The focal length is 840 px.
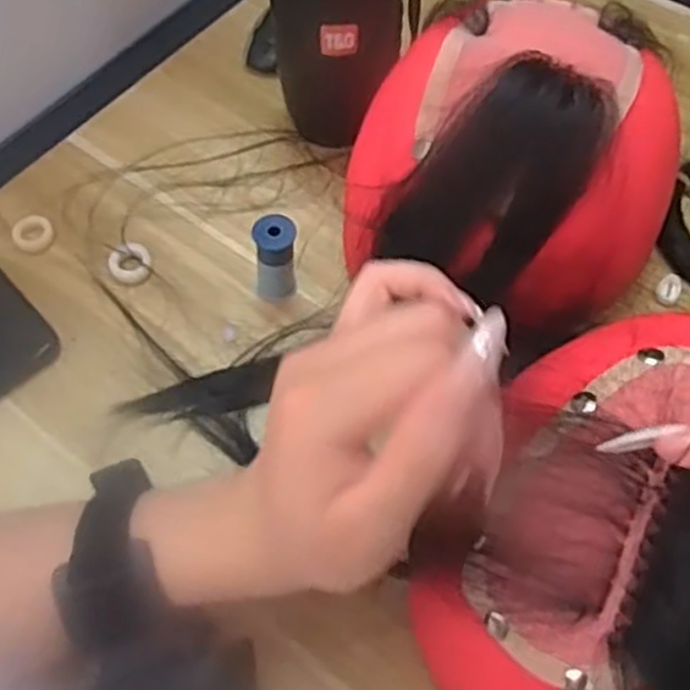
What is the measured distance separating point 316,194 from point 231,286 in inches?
3.27

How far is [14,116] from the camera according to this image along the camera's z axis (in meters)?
0.499

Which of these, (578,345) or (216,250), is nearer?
(578,345)

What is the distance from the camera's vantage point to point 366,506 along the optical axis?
0.250 meters

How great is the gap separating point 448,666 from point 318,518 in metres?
0.140

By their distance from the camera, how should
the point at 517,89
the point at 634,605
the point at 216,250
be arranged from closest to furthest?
the point at 634,605 → the point at 517,89 → the point at 216,250

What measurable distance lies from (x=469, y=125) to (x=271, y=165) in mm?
168

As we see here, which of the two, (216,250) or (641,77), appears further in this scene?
(216,250)

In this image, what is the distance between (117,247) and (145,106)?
0.120 m

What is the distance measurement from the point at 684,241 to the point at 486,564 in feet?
0.864

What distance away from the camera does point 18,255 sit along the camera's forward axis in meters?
0.460

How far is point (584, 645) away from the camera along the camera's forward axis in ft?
0.941

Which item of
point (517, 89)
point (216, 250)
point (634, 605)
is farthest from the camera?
point (216, 250)

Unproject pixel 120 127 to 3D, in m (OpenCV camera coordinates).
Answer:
(-0.143, -0.139, 0.517)

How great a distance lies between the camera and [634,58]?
0.395 metres

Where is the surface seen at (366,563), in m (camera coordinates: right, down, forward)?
(0.006, 0.066, 0.263)

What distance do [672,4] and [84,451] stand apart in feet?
1.594

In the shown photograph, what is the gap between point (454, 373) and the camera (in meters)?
0.245

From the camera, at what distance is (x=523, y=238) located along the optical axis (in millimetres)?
377

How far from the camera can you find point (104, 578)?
0.988ft

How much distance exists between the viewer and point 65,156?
502 mm

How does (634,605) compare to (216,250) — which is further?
(216,250)

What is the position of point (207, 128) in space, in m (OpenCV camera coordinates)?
(-0.087, -0.137, 0.516)
